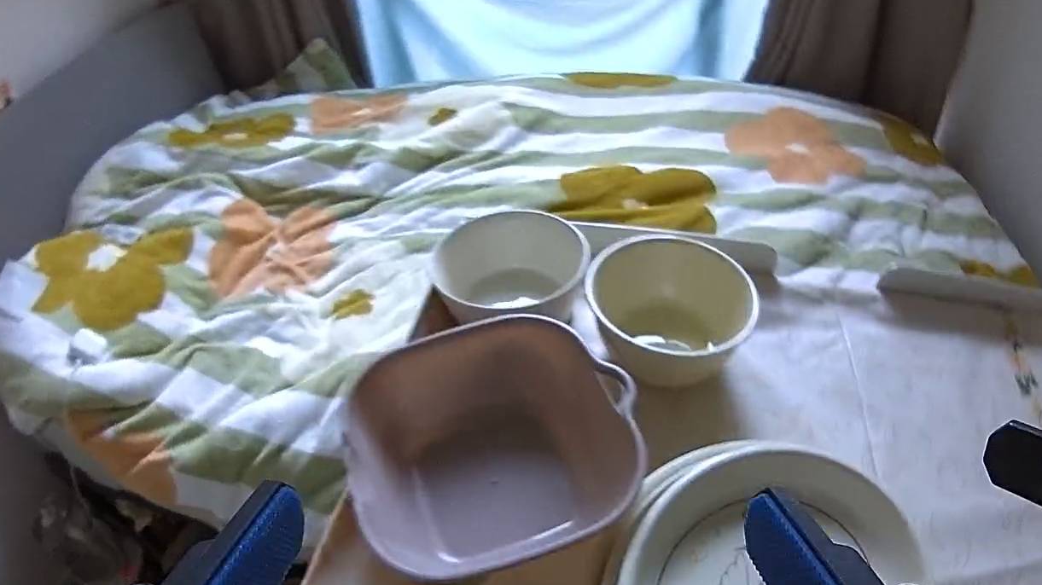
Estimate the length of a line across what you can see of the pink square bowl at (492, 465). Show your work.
Real size: about 15.5 cm
Opposite edges: (346, 488), (630, 402)
Size in pixels = sqrt((630 - 346)^2 + (488 - 402)^2) = 297 px
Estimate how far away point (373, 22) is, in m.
1.277
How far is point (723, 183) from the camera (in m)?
0.818
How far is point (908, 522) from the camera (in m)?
0.218
